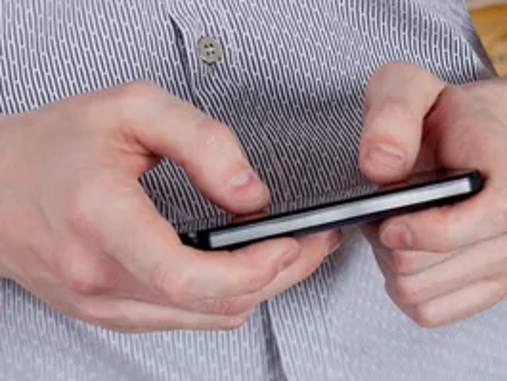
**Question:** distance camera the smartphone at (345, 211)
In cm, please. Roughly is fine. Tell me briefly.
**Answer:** The smartphone at (345, 211) sits 106 cm from the camera.

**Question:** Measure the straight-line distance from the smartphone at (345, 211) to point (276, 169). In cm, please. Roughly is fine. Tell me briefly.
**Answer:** The real-world distance between the smartphone at (345, 211) and point (276, 169) is approximately 13 cm.

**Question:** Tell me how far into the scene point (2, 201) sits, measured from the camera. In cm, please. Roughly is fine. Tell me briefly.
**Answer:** The camera sees point (2, 201) at a depth of 109 cm.

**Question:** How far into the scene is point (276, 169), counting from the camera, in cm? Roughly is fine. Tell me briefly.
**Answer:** The distance from the camera to point (276, 169) is 119 cm.

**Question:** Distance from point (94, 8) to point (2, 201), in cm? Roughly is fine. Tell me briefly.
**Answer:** A string stretched from point (2, 201) to point (94, 8) would measure 12 cm.

